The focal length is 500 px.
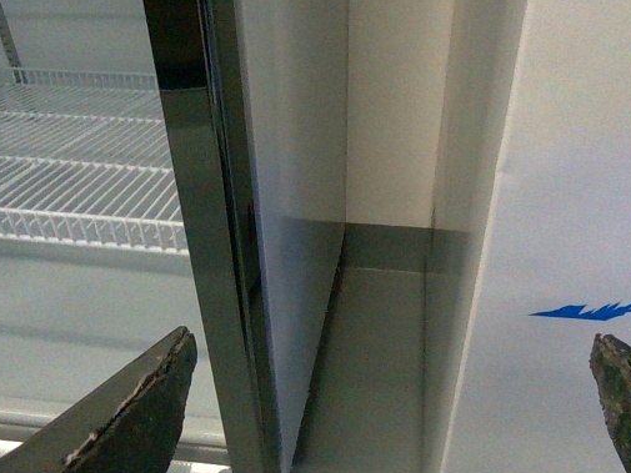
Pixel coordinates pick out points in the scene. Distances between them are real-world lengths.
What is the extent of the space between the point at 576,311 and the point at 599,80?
139 mm

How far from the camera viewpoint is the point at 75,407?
74 millimetres

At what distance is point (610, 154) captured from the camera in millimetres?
236

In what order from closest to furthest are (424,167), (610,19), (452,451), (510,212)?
1. (610,19)
2. (510,212)
3. (452,451)
4. (424,167)

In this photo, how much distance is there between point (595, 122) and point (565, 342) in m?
0.147

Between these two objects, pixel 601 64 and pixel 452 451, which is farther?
pixel 452 451

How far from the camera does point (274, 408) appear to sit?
1.418 ft

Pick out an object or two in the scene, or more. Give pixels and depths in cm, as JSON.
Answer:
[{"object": "grey cabinet", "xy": [200, 251], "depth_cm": 33.6}]

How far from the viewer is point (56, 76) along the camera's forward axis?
802 mm

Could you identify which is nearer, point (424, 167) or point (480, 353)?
point (480, 353)

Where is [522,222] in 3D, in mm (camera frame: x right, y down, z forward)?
(113, -7, 263)

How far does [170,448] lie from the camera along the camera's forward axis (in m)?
0.091

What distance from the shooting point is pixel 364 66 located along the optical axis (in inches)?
27.87

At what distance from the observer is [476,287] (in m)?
0.292

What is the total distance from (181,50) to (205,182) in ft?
0.257

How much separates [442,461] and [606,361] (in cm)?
36.4

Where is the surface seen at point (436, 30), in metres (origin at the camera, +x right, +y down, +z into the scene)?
(0.164, -0.278, 0.664)

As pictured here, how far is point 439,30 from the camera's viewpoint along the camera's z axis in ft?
2.175
